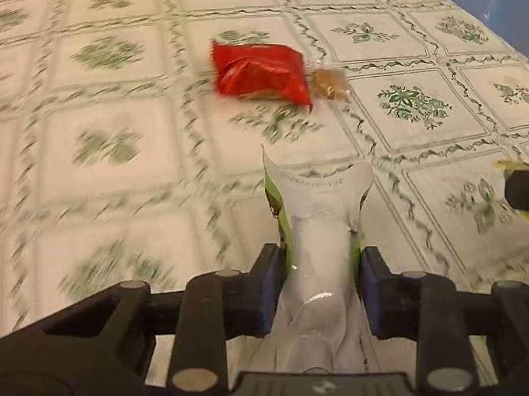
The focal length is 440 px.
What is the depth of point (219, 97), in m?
0.26
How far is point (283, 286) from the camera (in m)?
0.13
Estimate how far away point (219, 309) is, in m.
0.08
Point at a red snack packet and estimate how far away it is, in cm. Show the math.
Location: (258, 71)
Edges: (215, 67), (305, 76)
Size in pixels = √((305 - 215)² + (76 - 67)²) = 90 px
True size ≈ 5.5 cm
Depth = focal length × true size / size in pixels = 440 × 5.5 / 90 = 26.9 cm
